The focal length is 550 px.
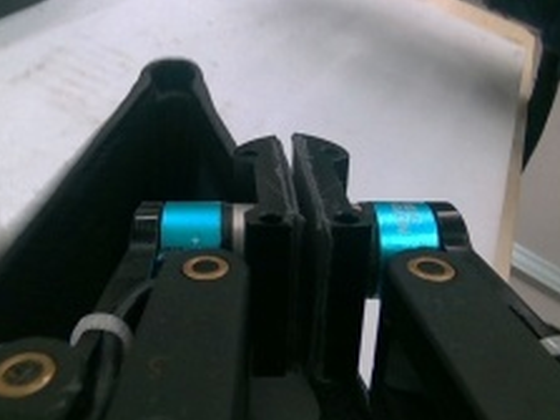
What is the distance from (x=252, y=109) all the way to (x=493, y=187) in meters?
0.154

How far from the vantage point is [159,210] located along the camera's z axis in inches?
3.59

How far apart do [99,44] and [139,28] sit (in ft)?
0.120

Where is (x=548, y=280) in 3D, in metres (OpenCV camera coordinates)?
(0.671, 0.174, 1.434)

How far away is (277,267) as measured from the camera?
0.283ft

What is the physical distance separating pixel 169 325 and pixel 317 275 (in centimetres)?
3.2

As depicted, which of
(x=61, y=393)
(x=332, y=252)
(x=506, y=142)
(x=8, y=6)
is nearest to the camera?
(x=61, y=393)

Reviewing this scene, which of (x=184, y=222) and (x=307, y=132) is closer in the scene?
(x=184, y=222)

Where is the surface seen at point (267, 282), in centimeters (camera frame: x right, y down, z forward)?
(-0.2, 1.1, 8.7)

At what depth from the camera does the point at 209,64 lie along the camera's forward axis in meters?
0.343

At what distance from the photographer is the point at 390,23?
0.479 meters

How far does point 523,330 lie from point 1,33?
0.326m

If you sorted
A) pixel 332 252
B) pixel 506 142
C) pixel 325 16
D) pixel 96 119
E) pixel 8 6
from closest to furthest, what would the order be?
1. pixel 332 252
2. pixel 96 119
3. pixel 8 6
4. pixel 506 142
5. pixel 325 16

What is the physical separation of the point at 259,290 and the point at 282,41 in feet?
1.106

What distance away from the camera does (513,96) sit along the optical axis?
446 mm

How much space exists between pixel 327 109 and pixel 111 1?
0.170 m

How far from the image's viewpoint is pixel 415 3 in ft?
1.744

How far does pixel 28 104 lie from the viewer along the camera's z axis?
0.267 meters

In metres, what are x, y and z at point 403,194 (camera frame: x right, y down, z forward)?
(0.067, -0.009, 0.309)

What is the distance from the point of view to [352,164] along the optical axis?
1.031 ft

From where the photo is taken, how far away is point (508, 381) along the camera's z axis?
0.057 meters

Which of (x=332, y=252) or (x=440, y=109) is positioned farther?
(x=440, y=109)

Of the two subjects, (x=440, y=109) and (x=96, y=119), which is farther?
(x=440, y=109)
